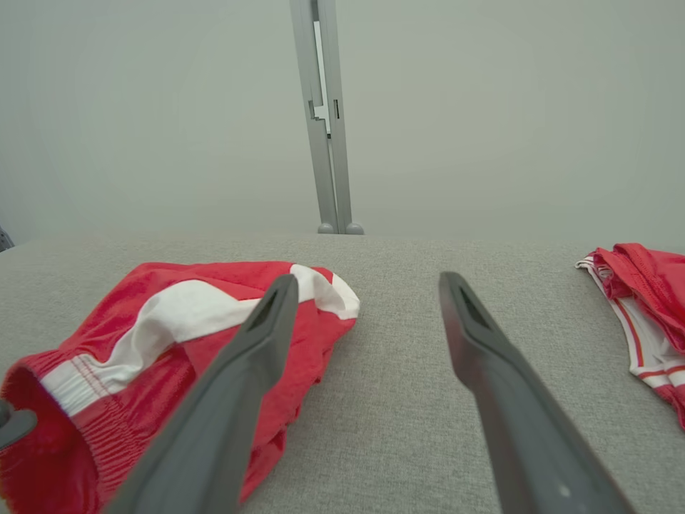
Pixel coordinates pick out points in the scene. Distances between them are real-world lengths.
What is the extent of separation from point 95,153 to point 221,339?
93.6 cm

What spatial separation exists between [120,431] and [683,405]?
30.5 centimetres

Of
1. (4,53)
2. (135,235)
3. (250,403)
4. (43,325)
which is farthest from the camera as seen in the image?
(4,53)

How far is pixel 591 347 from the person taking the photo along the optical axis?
0.253m

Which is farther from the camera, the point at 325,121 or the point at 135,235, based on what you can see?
the point at 325,121

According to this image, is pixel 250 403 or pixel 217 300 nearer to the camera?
pixel 250 403

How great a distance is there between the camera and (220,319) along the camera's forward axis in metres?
0.169

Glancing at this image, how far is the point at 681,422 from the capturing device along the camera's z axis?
0.192m

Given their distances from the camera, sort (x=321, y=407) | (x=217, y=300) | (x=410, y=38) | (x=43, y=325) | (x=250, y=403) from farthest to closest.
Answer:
(x=410, y=38), (x=43, y=325), (x=321, y=407), (x=217, y=300), (x=250, y=403)

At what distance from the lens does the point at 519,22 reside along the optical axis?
0.563 m

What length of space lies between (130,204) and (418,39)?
0.790m

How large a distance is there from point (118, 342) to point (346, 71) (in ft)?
2.086

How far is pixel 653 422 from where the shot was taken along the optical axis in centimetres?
19.9

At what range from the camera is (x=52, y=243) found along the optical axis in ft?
1.788

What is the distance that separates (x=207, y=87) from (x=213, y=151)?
0.438 ft

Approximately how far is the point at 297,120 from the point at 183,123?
0.869 ft

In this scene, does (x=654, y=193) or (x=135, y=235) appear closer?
(x=135, y=235)

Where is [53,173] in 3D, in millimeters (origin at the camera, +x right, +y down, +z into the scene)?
(-758, -218, 926)

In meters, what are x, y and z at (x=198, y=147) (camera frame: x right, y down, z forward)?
(-0.323, -0.247, 0.803)

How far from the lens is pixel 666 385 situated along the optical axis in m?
0.208

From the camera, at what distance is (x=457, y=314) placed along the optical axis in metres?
0.088

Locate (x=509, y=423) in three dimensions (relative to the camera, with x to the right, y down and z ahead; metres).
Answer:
(0.031, 0.030, 0.063)

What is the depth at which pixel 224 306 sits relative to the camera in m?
0.172
